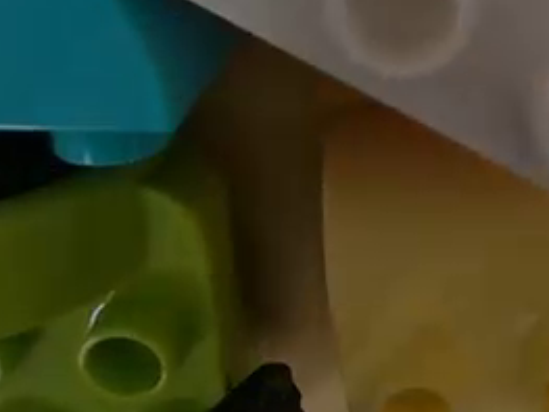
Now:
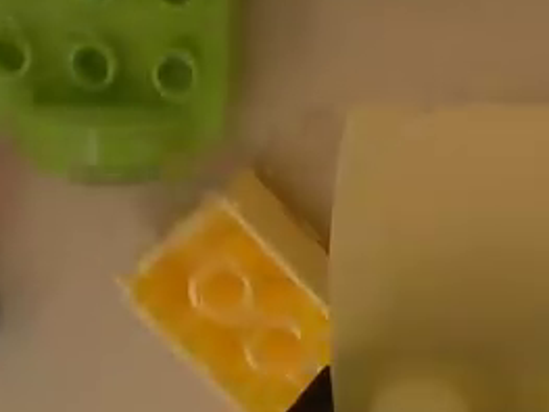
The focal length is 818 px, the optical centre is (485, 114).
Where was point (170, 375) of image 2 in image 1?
out of view
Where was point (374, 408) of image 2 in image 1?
moved
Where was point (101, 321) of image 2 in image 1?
out of view
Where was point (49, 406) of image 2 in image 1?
out of view
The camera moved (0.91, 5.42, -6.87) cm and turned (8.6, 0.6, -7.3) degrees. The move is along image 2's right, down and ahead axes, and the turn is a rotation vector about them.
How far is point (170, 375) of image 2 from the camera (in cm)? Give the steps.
Match in image 1: out of view, so can't triangulate
Depth ≈ 19.3 cm
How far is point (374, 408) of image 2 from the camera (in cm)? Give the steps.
Match in image 1: it moved, so can't triangulate
Depth ≈ 7.4 cm
